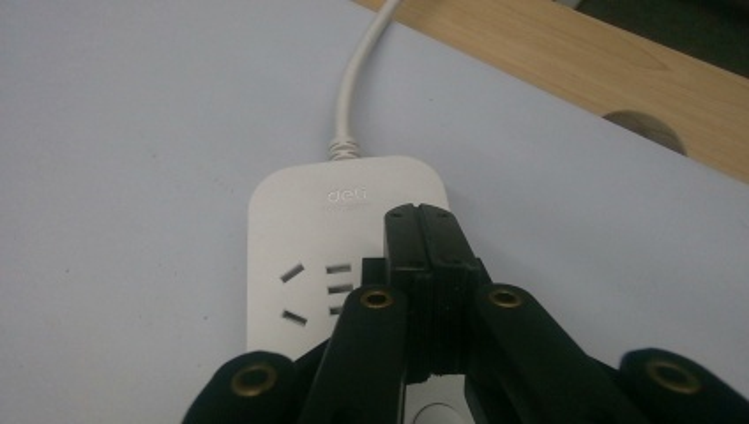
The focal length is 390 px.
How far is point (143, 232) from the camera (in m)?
0.158
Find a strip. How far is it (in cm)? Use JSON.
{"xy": [294, 235], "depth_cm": 12.4}
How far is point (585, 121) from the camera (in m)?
0.186
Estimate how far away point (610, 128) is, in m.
0.185
